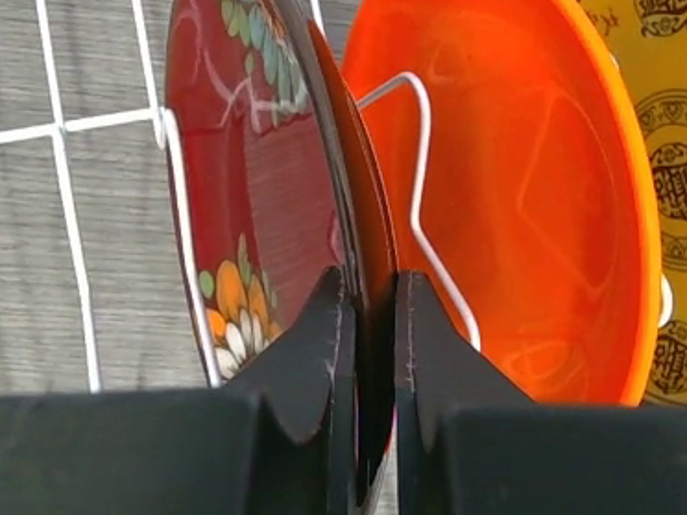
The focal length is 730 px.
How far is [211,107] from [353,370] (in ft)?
0.373

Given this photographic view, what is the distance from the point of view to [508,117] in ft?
0.594

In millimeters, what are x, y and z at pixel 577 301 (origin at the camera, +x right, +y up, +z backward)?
(55, -10, -167)

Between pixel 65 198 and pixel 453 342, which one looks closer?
pixel 453 342

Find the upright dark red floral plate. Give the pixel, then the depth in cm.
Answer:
(253, 159), 18.3 cm

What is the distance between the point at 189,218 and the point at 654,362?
0.152m

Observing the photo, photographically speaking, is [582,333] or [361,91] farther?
[361,91]

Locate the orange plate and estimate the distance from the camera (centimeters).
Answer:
(512, 196), 18.5 centimeters

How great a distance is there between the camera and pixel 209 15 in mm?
186

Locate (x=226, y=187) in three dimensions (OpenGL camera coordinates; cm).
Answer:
(-3.1, 1.9, -19.6)

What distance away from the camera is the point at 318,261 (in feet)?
0.527

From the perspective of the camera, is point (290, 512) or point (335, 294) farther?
point (335, 294)

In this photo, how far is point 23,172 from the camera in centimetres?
26.5

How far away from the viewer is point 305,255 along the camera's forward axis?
167mm

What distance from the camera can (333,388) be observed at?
0.087 m

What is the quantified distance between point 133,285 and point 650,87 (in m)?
0.190

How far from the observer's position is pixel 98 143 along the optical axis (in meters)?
0.267

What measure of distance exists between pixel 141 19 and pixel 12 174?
0.239 ft

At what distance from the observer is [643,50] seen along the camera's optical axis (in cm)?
21.7
